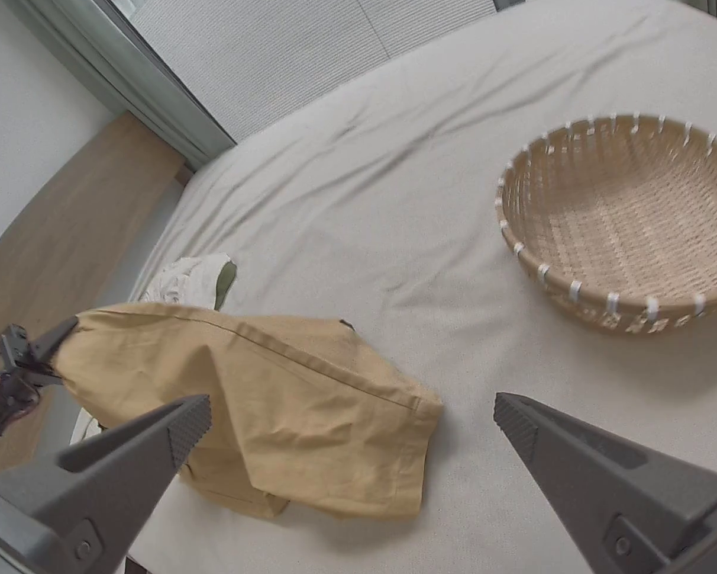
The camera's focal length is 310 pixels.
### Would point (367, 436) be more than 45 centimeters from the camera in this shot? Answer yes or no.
No.

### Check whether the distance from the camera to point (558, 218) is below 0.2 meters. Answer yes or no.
No.

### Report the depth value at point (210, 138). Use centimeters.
Close to 123.9 centimeters.

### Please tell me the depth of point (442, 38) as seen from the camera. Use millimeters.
I'd say 826 millimeters.

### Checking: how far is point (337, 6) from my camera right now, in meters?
Maybe 0.863 meters.

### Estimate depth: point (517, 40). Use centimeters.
Depth: 58.1 centimeters.

